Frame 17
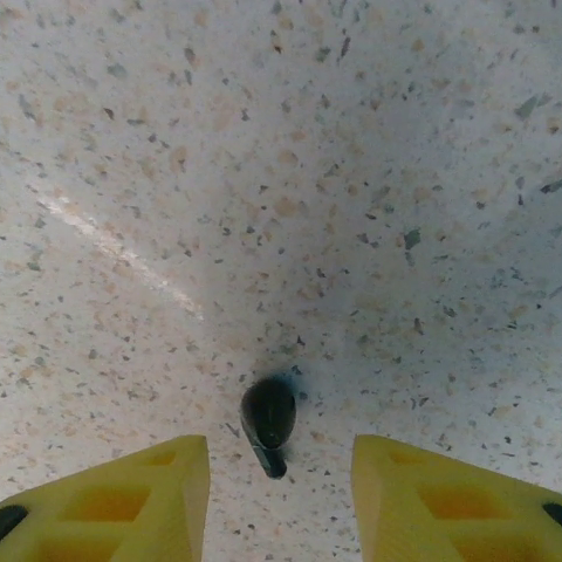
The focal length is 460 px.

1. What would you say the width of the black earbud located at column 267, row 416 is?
1.2 cm.
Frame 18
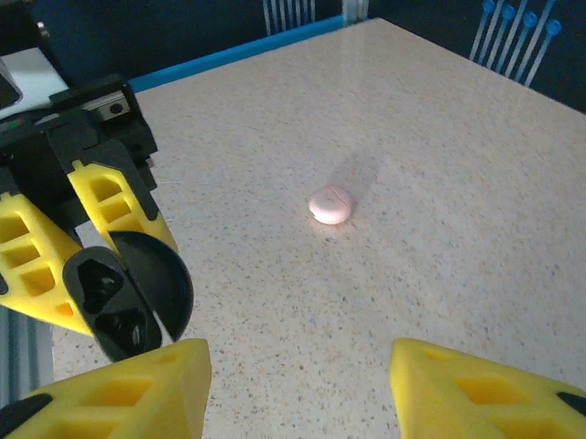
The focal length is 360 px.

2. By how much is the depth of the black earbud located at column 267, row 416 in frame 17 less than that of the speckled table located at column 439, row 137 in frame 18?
38.0 cm.
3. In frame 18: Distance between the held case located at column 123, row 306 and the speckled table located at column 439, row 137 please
46.3 cm.
